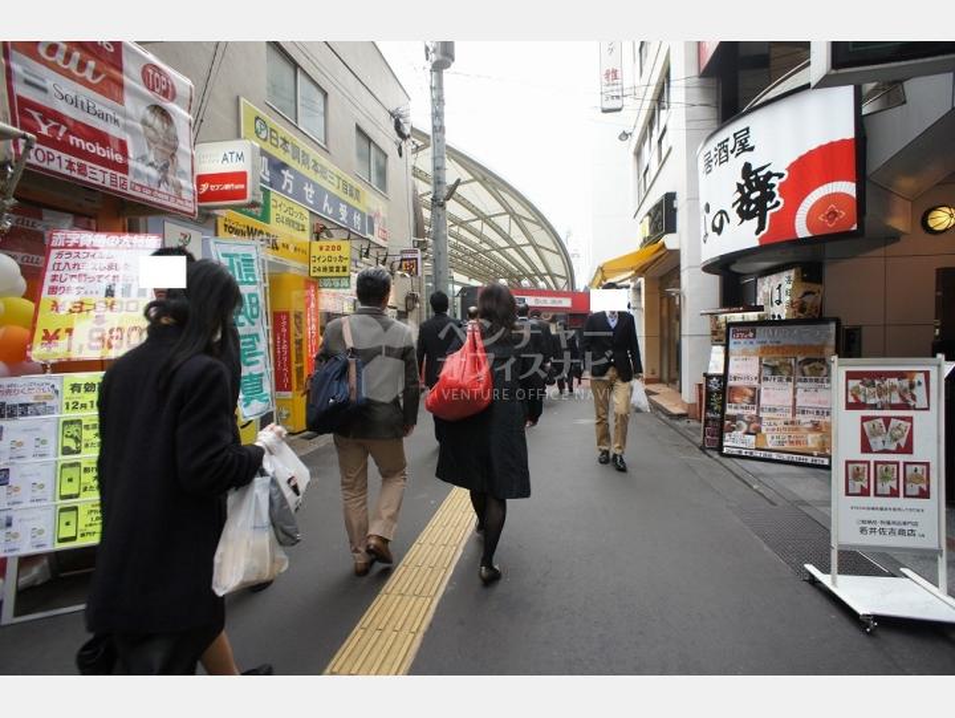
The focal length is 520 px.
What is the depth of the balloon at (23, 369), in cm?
320.8
